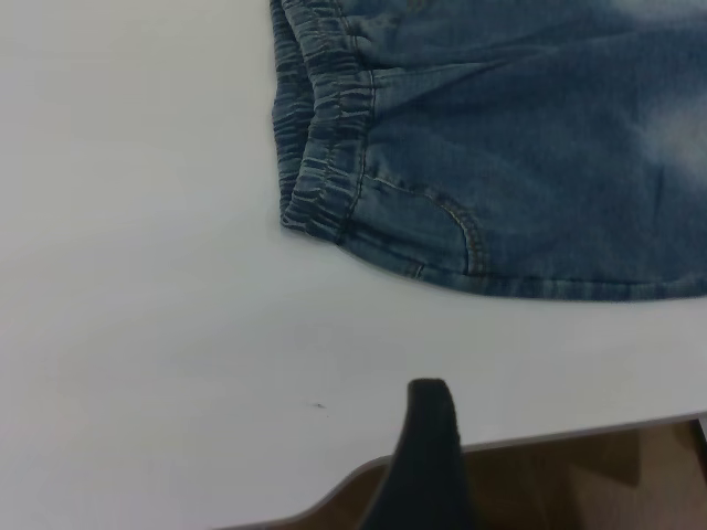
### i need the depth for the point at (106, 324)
around 45.2 centimetres

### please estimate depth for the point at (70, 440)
around 41.3 centimetres

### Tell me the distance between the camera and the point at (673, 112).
around 46.2 centimetres

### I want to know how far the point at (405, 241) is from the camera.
around 44.8 centimetres

